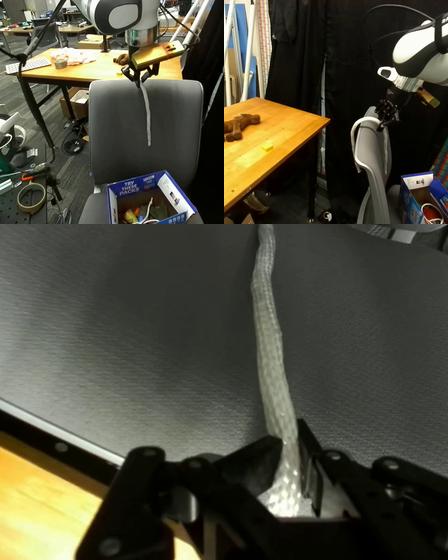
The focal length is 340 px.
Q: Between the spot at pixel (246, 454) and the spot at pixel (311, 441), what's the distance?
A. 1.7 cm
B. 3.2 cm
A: B. 3.2 cm
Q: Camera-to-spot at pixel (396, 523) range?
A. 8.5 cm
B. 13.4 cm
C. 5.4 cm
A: A. 8.5 cm
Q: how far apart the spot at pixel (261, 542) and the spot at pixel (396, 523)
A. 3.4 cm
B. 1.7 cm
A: A. 3.4 cm
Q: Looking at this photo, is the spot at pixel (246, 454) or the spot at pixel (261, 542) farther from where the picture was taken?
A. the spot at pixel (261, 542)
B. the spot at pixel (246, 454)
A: B. the spot at pixel (246, 454)
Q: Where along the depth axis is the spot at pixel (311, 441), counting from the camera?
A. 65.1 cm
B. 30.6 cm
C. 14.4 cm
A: C. 14.4 cm
